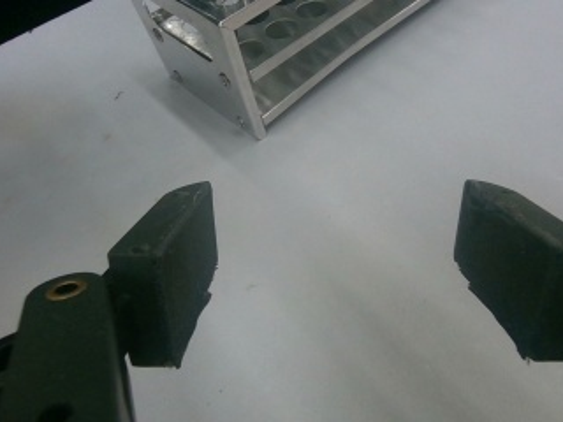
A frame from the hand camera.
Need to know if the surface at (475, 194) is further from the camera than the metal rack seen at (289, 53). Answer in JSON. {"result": false}
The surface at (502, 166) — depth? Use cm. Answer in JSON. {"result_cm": 18.3}
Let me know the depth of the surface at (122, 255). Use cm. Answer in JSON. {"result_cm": 7.1}
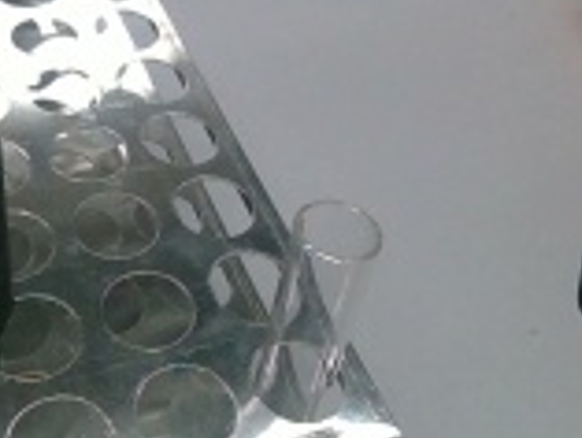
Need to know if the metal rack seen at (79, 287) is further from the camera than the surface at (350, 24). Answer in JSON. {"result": false}
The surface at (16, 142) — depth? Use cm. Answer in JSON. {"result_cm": 18.6}
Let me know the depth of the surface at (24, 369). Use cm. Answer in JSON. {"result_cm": 14.8}
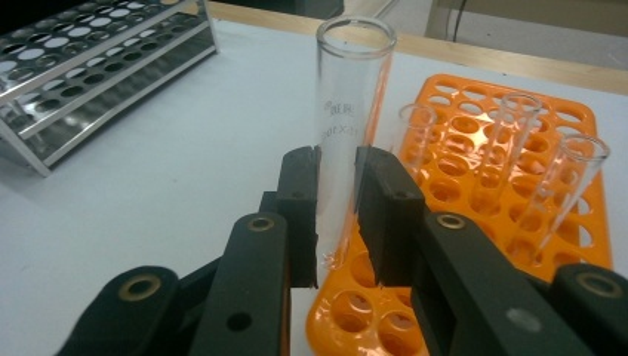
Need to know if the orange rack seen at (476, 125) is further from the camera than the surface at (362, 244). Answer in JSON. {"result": true}
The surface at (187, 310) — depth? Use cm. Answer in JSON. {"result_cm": 6.3}
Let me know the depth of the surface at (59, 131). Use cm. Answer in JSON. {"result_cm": 27.9}
